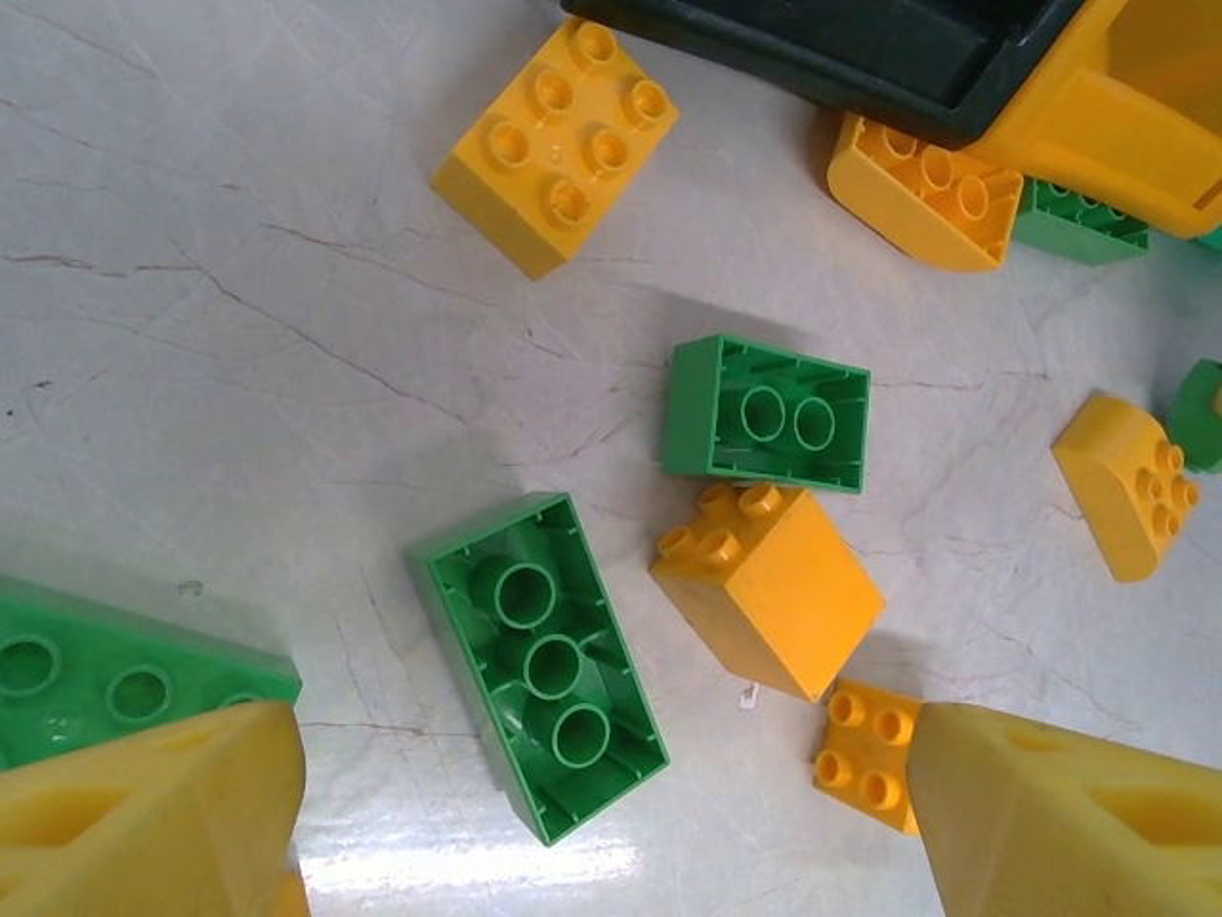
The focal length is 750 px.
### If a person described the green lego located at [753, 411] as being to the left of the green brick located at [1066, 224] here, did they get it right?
Yes

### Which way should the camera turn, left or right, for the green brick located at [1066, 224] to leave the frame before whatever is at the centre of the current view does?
Left

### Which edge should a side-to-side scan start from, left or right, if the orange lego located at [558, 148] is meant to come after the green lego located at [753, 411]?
Right

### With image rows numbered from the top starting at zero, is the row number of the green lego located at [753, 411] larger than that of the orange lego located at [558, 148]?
Yes

